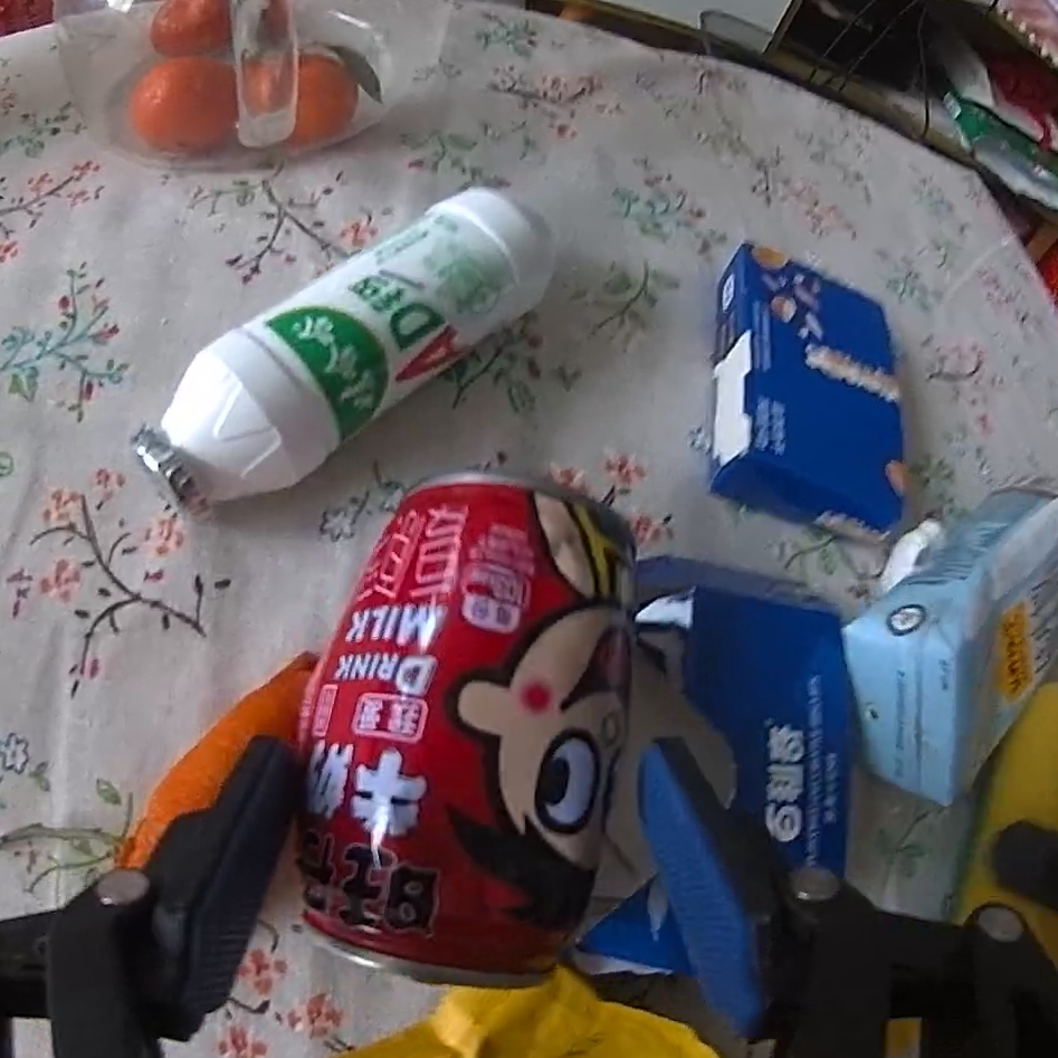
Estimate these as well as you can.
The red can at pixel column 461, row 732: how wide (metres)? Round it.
~0.05 m

